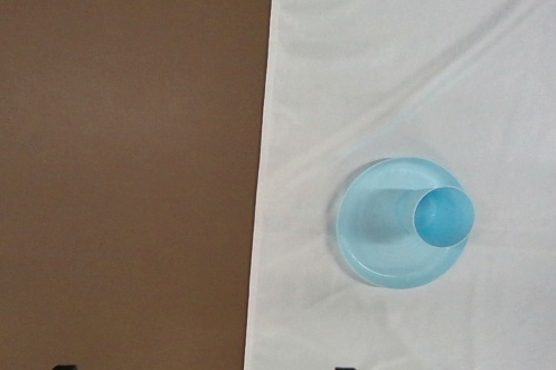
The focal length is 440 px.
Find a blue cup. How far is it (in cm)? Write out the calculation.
Pixel: (445, 214)
Edges: (434, 188), (434, 246)
Apparent span = 246 - 188 = 58 px
True span ≈ 7.3 cm
Depth = focal length · true span / apparent span = 440 · 7.3 / 58 = 55.4 cm
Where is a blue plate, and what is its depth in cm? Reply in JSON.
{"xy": [376, 249], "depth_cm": 61.2}
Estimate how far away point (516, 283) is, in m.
0.619
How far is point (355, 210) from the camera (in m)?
0.604
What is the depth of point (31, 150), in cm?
60.7
